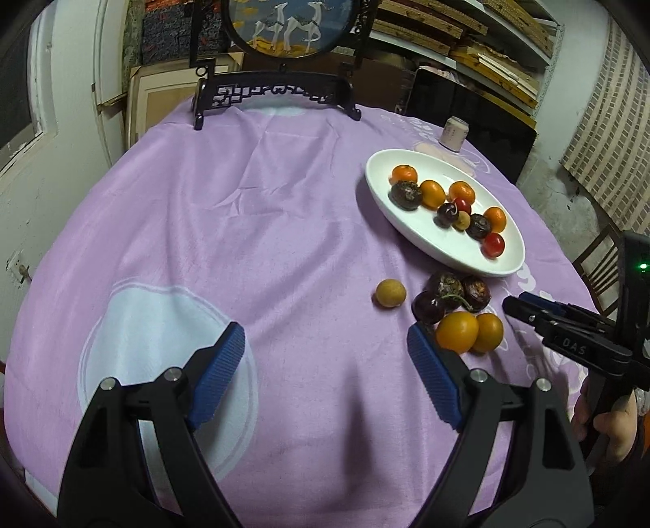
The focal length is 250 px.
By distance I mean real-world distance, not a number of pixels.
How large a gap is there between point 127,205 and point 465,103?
1.47 meters

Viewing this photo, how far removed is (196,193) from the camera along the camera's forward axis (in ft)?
0.82

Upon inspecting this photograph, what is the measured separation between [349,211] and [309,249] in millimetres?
80

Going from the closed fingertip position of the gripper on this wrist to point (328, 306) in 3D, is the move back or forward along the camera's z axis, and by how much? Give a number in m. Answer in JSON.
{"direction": "forward", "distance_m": 0.060}

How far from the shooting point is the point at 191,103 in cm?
46.0

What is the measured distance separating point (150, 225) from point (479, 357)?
34.4 centimetres

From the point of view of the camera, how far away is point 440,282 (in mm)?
210

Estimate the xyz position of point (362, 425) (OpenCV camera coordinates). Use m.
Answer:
(0.025, 0.110, 0.136)

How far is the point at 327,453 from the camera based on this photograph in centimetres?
11.9

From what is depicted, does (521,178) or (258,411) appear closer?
(258,411)

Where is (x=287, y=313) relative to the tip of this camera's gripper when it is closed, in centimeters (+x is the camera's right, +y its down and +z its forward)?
(-2.7, 0.6, 4.7)

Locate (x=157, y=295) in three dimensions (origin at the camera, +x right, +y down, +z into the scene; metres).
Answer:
(-0.130, 0.029, 0.162)

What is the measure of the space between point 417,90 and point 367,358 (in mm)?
1289

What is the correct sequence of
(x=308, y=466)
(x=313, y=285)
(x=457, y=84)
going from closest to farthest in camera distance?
(x=308, y=466) < (x=313, y=285) < (x=457, y=84)

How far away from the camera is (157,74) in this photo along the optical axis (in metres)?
0.78

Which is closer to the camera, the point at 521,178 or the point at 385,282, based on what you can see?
the point at 385,282

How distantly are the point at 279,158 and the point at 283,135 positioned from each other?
101 millimetres

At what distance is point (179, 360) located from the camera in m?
0.14

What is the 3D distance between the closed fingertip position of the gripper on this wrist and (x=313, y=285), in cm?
7.2

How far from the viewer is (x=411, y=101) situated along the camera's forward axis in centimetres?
102.5

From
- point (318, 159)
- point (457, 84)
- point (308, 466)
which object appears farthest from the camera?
point (457, 84)

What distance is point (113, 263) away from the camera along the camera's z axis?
0.17 metres

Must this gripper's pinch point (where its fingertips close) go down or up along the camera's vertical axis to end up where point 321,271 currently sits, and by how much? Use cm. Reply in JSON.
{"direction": "up", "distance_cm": 2.3}

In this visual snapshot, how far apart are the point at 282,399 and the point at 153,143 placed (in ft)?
1.40

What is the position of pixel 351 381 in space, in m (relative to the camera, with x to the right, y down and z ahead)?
(0.018, 0.085, 0.156)

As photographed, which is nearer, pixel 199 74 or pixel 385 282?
pixel 385 282

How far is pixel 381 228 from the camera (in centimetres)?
27.0
